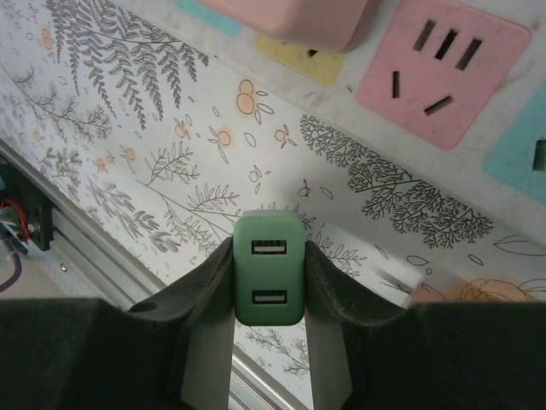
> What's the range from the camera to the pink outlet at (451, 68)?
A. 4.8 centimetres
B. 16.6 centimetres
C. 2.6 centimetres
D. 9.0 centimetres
D. 9.0 centimetres
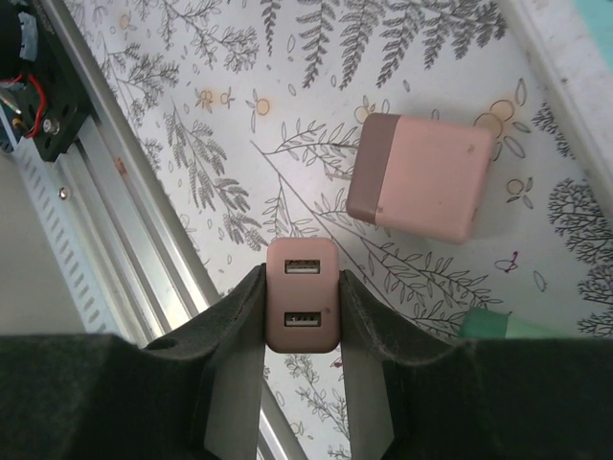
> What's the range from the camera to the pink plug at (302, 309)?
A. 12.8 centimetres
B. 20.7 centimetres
A. 12.8 centimetres
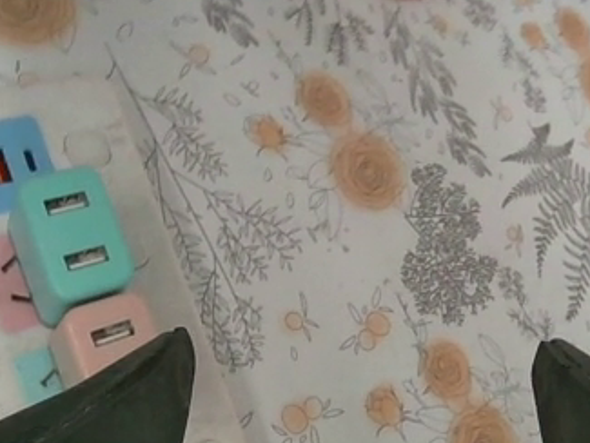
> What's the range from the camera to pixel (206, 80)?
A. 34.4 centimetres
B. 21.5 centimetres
A. 34.4 centimetres
